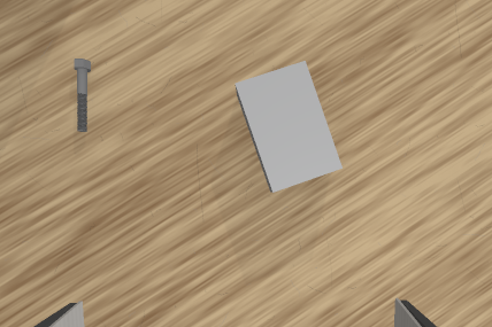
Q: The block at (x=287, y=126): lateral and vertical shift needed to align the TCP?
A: right by 1.9 cm and up by 6.7 cm
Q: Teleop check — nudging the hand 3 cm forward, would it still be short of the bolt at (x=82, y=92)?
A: yes
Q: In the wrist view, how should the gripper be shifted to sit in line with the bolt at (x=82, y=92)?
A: left by 9.0 cm and up by 8.5 cm
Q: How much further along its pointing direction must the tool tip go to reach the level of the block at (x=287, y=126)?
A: approximately 6.2 cm
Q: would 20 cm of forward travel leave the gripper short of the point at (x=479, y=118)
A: no
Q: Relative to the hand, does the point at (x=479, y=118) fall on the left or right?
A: right
